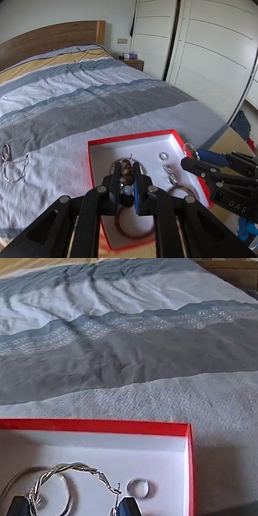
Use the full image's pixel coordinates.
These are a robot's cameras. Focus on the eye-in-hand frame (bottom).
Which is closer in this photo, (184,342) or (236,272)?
(184,342)

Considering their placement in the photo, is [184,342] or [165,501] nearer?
[165,501]

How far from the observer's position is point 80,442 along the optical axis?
0.28 meters

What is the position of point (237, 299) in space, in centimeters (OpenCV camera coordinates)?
(25.0, -20.2, 60.3)

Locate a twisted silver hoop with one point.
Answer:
[74, 510]

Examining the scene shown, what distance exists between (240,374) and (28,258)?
3.880ft

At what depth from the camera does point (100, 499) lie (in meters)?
0.23

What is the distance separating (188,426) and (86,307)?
17.57 inches

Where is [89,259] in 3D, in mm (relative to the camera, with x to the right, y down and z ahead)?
(-153, -571, 1180)

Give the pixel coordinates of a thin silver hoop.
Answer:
[10,485]

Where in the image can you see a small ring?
[141, 487]

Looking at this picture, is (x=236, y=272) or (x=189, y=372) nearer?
(x=189, y=372)

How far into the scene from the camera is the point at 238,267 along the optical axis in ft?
4.78

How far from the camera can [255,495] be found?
0.719 feet

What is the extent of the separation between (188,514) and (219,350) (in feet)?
0.91

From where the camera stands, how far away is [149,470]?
0.25 metres

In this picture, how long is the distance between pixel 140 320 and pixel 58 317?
17.5 cm

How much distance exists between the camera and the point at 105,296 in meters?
0.68

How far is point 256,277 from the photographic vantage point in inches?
58.88

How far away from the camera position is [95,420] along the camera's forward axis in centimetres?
26.0
